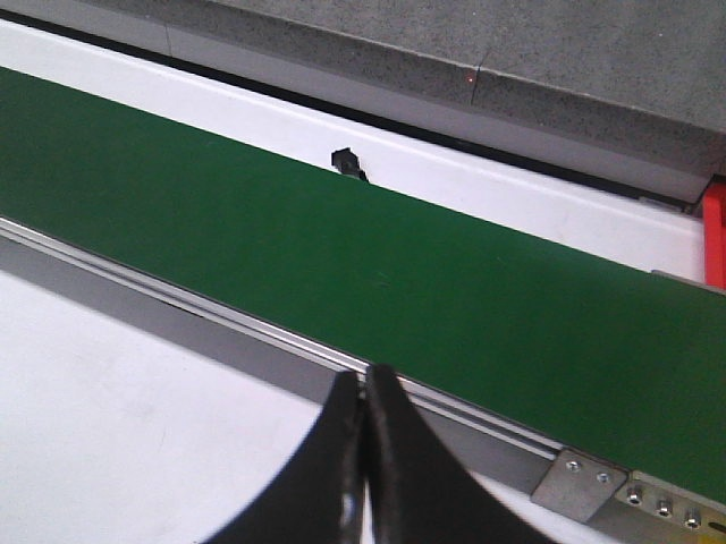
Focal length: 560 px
How far off is the spot at pixel 334,523 from whoever took this picture?
(a) 0.064 m
(b) 0.106 m
(c) 0.292 m
(d) 0.176 m
=> a
How far off is the spot at pixel 379,70 from whoever took this picture?
(a) 0.545 m
(b) 1.935 m
(c) 1.027 m
(d) 0.289 m
=> a
How far off is the spot at pixel 687,200 from whoever took this picture?
(a) 0.526 m
(b) 0.250 m
(c) 0.363 m
=> a
